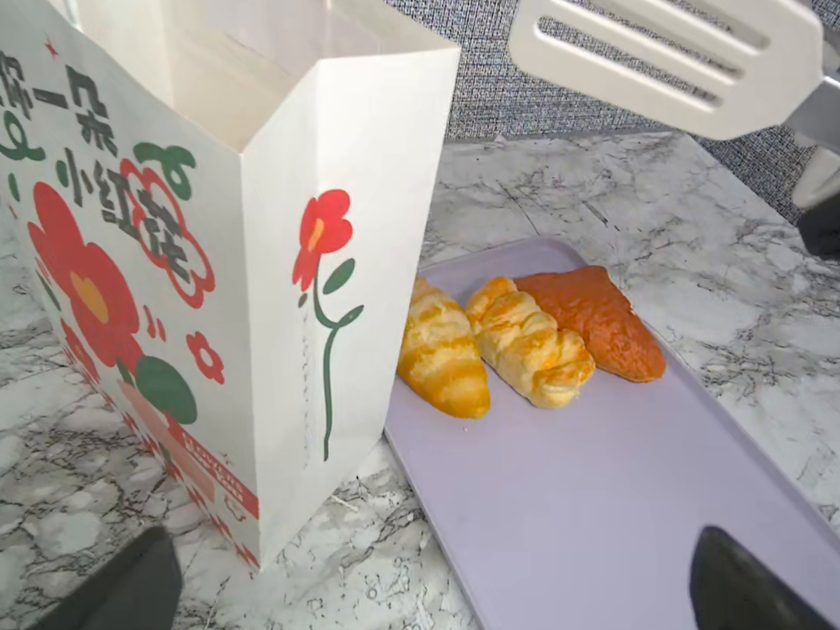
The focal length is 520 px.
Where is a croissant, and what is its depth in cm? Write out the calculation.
Pixel: (539, 358)
Endpoints: (470, 300), (580, 389)
Apparent size = √((580 - 470)² + (389 - 300)²) = 141 px
Actual size ≈ 10.5 cm
Distance from the camera = focal length × actual size / apparent size = 520 × 10.5 / 141 = 38.7 cm
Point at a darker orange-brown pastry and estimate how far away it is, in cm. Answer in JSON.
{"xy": [575, 296], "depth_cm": 44.7}
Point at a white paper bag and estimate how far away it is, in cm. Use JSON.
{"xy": [211, 140], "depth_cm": 12.5}
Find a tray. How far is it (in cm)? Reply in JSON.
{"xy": [570, 501], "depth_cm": 36.5}
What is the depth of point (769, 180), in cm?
78.5
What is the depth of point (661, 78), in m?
0.17
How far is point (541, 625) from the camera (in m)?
0.31
